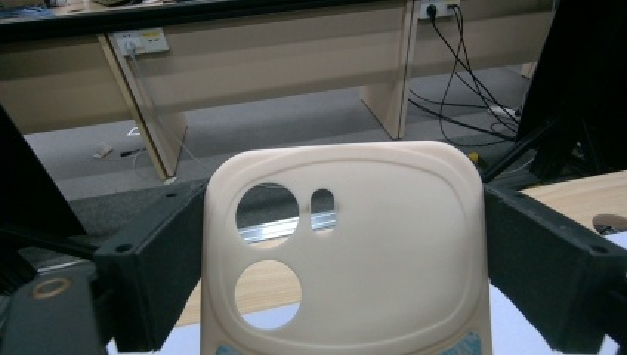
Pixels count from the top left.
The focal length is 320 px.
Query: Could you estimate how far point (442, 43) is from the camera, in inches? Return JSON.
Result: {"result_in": 55.1}
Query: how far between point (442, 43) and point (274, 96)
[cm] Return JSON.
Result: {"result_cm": 78.2}
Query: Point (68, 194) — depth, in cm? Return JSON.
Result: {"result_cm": 153.1}
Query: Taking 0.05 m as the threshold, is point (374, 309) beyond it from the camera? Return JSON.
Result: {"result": true}
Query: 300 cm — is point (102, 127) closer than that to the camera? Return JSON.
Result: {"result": true}
